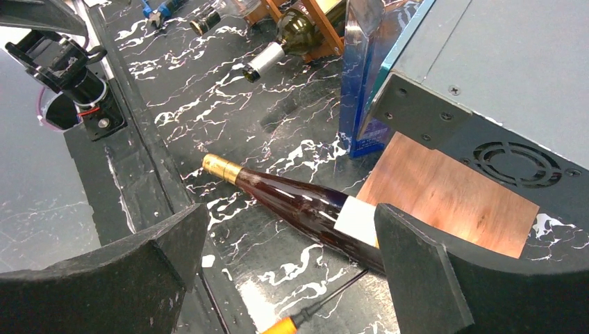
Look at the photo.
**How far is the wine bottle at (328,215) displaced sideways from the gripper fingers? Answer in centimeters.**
4.6 cm right

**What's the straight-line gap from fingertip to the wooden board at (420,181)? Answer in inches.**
13.7 in

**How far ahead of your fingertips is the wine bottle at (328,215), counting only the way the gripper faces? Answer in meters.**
0.121 m

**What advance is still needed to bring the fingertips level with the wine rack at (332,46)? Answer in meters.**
0.361 m

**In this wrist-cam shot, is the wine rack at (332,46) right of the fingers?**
yes

